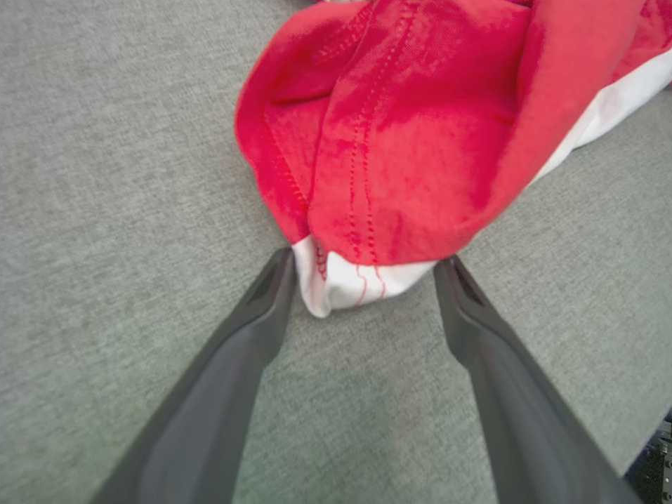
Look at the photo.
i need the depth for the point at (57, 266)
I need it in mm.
91 millimetres
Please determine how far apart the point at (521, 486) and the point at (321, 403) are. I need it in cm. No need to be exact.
5 centimetres
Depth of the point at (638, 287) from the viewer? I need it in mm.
140 millimetres
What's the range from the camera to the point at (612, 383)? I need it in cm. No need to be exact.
12 centimetres
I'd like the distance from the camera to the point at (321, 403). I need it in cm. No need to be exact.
10 centimetres
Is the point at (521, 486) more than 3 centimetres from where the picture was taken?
yes
